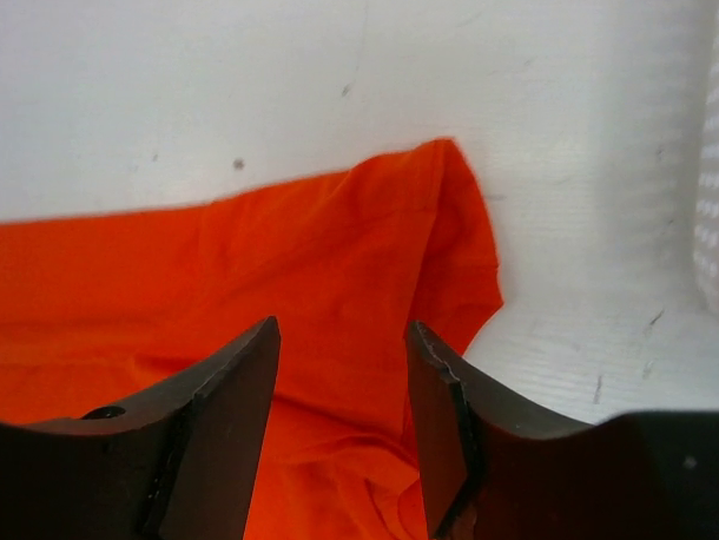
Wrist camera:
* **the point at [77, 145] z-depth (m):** 0.290
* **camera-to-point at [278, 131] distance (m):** 0.257
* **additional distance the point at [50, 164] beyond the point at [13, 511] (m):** 0.256
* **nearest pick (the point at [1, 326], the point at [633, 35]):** point at [633, 35]
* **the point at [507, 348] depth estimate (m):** 0.241
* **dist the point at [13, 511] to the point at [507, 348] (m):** 0.229
